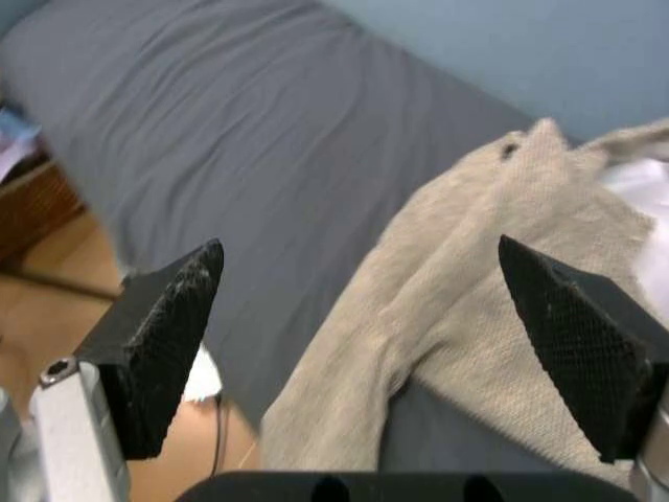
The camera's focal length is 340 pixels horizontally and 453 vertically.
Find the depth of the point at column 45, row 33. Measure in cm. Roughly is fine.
Roughly 78 cm
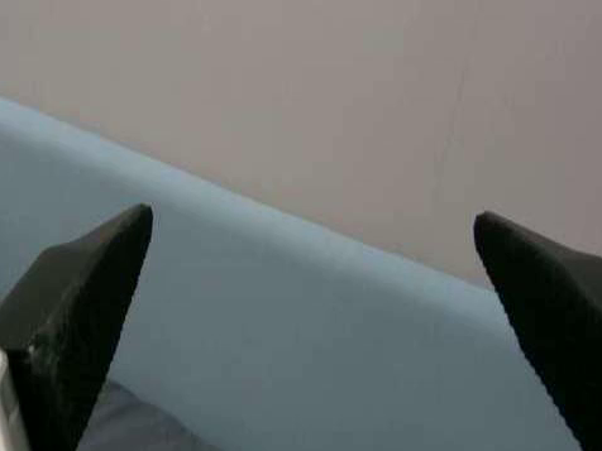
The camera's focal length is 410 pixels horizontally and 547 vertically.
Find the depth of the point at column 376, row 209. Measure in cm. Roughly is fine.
Roughly 57 cm
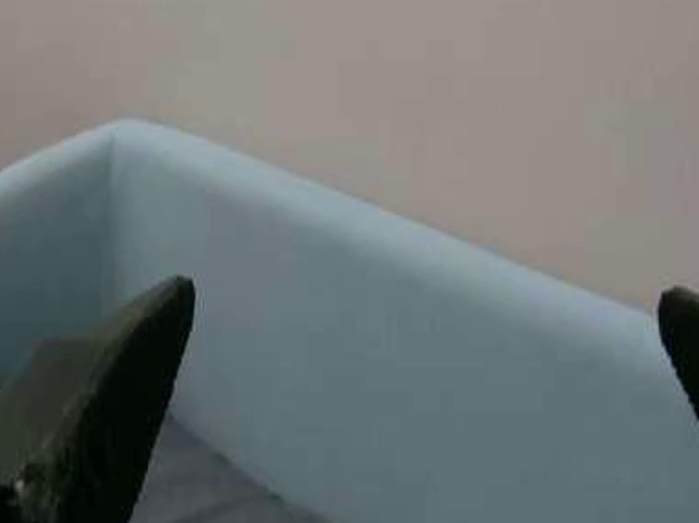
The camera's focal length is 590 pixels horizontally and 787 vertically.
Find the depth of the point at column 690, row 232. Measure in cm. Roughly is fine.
Roughly 76 cm
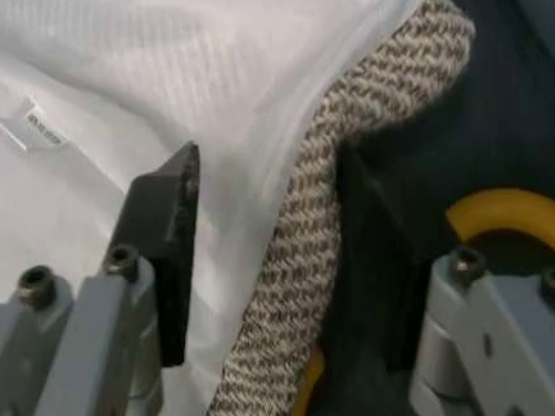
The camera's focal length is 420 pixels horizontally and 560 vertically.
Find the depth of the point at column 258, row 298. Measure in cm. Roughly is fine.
Roughly 15 cm
